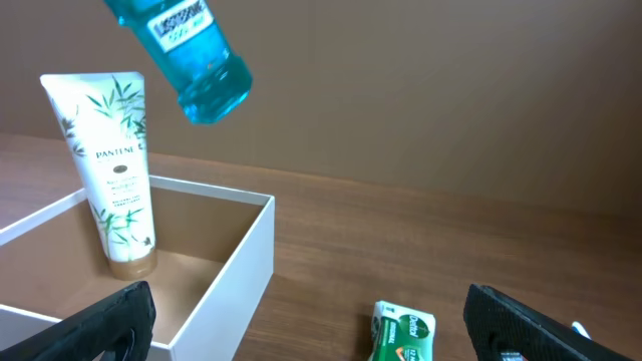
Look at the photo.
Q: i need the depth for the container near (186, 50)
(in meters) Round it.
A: Roughly 0.27m.
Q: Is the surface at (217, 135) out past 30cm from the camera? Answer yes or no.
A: Yes.
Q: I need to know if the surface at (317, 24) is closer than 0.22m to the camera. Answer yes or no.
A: No.
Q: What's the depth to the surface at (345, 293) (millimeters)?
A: Roughly 359mm.
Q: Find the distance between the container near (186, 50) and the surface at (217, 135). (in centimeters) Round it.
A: Roughly 39cm.
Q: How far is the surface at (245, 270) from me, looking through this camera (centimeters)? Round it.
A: Roughly 27cm.
